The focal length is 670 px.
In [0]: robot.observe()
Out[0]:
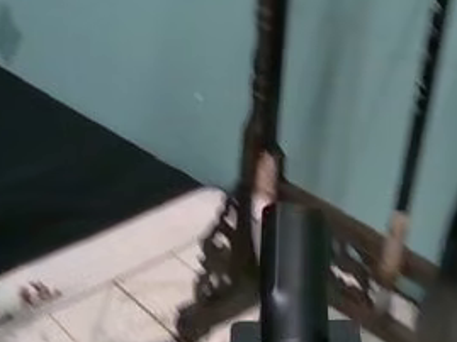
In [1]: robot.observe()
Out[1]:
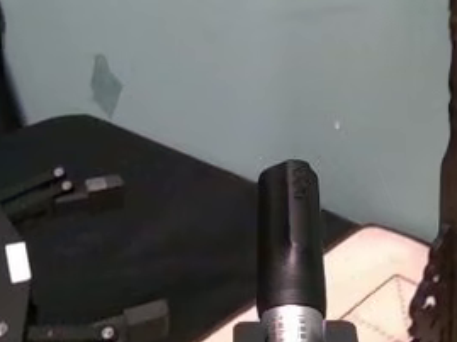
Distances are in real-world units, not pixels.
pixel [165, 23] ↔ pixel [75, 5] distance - 0.16 m
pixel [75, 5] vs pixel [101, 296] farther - pixel [75, 5]
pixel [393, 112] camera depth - 0.46 m
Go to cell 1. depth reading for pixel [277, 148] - 0.57 m
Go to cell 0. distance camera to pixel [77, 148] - 0.64 m
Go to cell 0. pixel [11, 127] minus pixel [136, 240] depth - 0.17 m
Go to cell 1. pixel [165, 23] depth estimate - 0.62 m
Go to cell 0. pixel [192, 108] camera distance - 0.59 m
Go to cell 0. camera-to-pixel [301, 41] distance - 0.47 m
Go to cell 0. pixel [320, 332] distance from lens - 0.16 m
